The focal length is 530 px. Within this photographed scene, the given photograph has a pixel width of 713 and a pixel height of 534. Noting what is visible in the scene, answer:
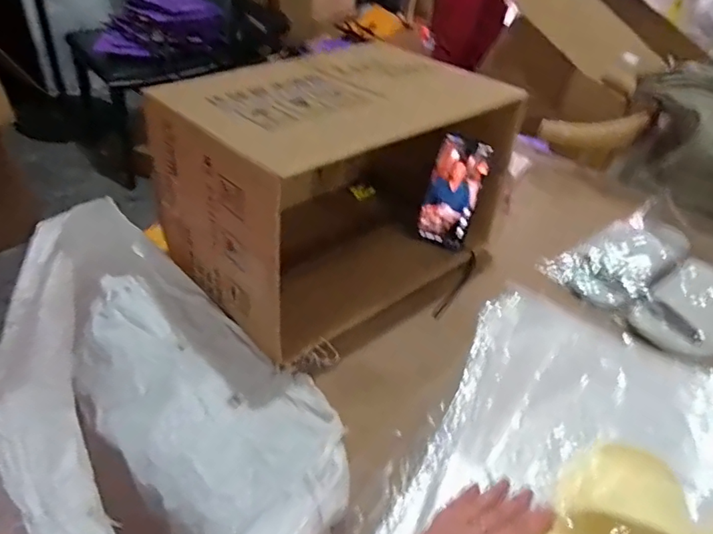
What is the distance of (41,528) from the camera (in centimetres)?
41.6

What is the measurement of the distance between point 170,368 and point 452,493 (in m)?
0.34

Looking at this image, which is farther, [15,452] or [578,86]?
[578,86]

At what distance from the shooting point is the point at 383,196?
966mm

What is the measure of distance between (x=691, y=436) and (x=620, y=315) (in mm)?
218

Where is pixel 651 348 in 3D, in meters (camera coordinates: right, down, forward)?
(0.356, 0.099, 0.643)

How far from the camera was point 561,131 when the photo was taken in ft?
3.77

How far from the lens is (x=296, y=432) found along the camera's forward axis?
53.6 centimetres

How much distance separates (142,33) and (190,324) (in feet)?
4.66

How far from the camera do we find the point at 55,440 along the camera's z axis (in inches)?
20.41

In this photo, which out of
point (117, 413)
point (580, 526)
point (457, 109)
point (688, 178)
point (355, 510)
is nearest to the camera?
point (580, 526)

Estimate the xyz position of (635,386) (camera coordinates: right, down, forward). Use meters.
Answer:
(0.316, 0.135, 0.602)

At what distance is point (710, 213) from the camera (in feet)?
3.46

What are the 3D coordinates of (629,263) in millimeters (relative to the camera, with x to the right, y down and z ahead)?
(401, -4, 784)

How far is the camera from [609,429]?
56.7 centimetres

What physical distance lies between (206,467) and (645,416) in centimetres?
46.7

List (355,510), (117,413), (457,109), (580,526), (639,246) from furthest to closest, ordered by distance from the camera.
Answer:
1. (639,246)
2. (457,109)
3. (117,413)
4. (355,510)
5. (580,526)

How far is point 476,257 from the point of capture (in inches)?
32.26

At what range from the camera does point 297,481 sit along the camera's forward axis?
0.49 m

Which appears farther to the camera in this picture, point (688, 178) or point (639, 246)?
point (688, 178)

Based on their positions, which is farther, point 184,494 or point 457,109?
point 457,109

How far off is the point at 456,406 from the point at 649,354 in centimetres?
25.5

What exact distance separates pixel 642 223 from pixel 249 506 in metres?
0.74
